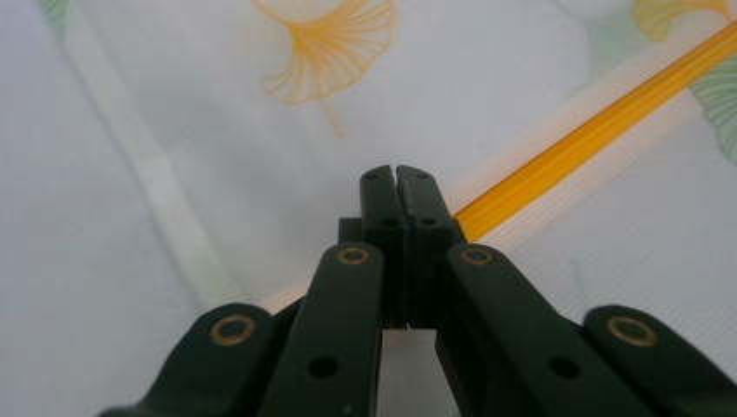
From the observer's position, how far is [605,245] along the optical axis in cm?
10.8

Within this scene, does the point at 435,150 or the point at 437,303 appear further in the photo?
the point at 435,150

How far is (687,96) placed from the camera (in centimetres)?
11.8

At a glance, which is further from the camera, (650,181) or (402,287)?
(650,181)

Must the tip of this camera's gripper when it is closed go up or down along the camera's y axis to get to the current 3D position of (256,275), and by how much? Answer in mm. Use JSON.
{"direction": "down", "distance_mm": 23}

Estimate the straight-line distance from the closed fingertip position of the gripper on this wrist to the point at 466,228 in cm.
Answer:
2.6

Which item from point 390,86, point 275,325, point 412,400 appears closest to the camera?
point 275,325

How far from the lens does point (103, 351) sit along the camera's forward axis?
4.10 inches

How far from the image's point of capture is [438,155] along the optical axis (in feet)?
0.38

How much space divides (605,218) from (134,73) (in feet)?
0.50

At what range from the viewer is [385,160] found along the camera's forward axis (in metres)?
0.11

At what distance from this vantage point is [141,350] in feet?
0.34

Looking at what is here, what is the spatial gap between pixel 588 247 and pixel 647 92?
55 millimetres

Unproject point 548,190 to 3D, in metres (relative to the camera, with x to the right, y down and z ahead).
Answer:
(0.053, -0.006, 0.112)

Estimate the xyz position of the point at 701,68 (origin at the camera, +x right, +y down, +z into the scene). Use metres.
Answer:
(0.107, -0.045, 0.120)

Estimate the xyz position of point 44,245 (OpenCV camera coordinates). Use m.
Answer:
(-0.097, 0.011, 0.111)

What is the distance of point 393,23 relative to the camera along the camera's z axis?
0.12 m

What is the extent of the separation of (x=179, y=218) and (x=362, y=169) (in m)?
0.06

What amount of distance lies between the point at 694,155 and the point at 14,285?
20.6 centimetres

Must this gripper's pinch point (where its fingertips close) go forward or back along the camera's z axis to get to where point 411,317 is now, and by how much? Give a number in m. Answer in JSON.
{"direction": "back", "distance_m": 0.025}

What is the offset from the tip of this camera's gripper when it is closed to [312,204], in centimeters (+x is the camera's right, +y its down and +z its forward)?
(-2.1, 0.3, 0.3)

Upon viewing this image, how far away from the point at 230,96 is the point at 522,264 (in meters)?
0.10

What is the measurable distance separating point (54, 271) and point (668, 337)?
14.8 cm

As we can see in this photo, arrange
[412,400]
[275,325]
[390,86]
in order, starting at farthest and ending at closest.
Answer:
[390,86] → [412,400] → [275,325]

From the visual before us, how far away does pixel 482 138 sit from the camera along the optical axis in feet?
0.38

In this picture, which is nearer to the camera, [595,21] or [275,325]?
[275,325]

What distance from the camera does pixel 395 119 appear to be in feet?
0.39
